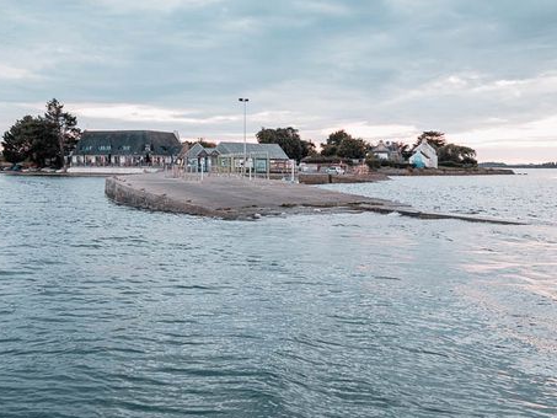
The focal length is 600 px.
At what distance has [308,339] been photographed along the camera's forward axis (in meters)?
11.1

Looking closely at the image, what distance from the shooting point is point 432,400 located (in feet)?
26.7

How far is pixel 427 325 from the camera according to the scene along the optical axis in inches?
485

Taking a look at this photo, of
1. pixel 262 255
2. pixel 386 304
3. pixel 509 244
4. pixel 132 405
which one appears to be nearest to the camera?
pixel 132 405

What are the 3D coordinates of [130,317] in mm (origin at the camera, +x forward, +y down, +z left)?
(12759, 2325, 3147)

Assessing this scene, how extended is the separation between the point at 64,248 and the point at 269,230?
10.3 m

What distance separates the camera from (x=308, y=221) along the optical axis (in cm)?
3477

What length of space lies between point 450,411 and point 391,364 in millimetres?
1932

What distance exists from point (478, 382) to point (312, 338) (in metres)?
3.28

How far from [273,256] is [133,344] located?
37.5ft

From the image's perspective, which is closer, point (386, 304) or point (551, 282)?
point (386, 304)

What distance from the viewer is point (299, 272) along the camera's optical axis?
18682 mm

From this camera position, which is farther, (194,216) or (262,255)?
(194,216)

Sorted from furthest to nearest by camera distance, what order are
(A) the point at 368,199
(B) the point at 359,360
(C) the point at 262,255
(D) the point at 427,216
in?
(A) the point at 368,199
(D) the point at 427,216
(C) the point at 262,255
(B) the point at 359,360

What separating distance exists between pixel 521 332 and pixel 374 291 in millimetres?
4434

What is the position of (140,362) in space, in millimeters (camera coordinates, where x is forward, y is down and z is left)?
(9771, 2509, 2254)

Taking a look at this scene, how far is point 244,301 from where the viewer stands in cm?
1431

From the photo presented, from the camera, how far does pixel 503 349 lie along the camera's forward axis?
10.7 m

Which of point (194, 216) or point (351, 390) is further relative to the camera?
point (194, 216)

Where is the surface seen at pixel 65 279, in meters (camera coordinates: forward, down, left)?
(17.34, 2.05, 6.15)

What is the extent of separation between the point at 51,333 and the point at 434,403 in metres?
7.31

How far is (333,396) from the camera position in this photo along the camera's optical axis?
8.25 metres

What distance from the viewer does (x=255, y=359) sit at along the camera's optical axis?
986 cm
